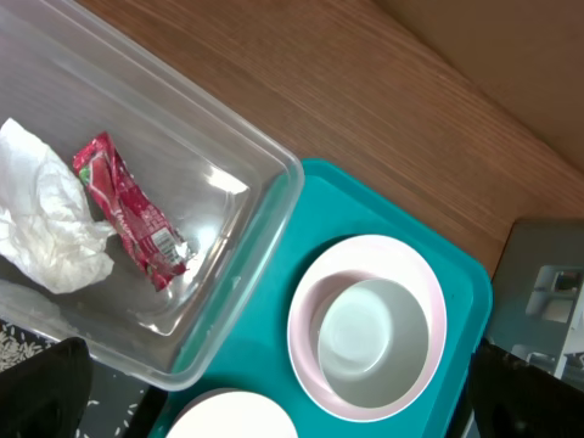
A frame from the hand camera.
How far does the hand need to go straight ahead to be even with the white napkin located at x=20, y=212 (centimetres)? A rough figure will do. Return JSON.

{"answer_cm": 19}

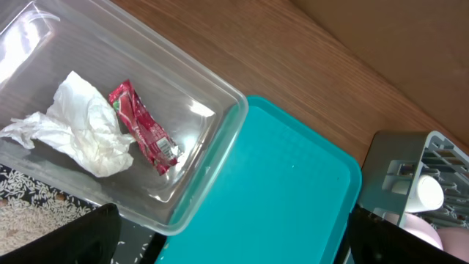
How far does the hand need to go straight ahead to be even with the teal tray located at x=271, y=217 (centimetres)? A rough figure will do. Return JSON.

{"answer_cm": 23}

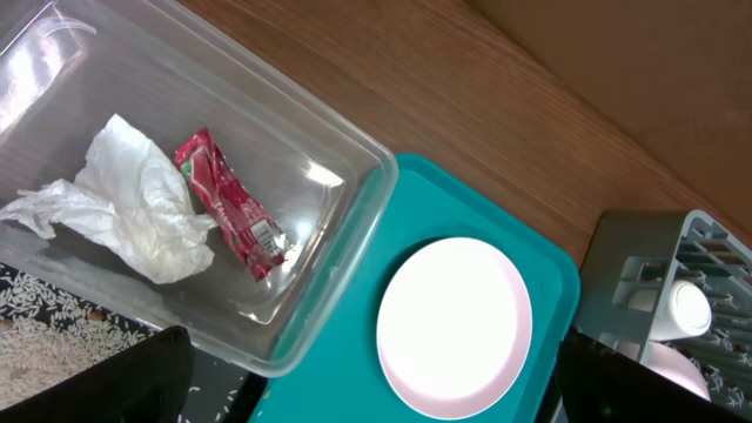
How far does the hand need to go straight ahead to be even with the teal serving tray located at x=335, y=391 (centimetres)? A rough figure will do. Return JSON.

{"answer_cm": 18}

